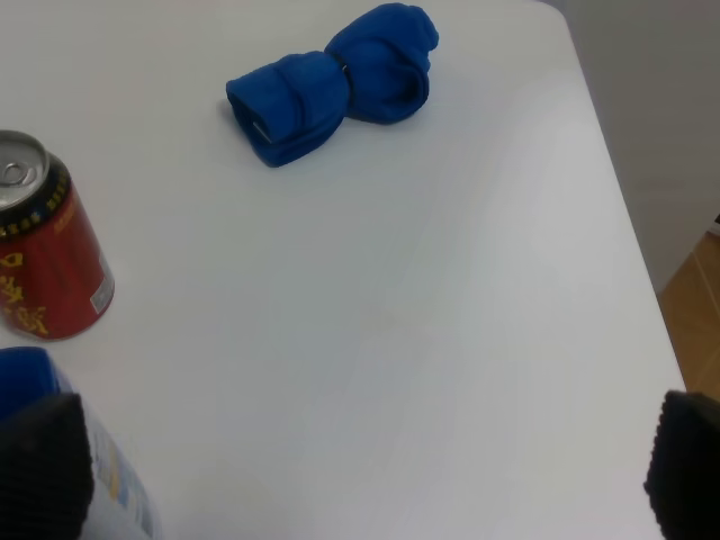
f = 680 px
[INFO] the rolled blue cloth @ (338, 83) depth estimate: 19.3 inches
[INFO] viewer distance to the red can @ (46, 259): 13.8 inches
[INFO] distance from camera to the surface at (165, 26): 24.0 inches
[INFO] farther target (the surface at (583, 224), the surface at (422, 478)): the surface at (583, 224)
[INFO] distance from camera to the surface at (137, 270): 17.5 inches
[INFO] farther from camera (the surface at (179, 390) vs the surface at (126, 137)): the surface at (126, 137)
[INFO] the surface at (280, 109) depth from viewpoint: 18.7 inches
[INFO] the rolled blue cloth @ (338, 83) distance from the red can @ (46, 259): 9.4 inches
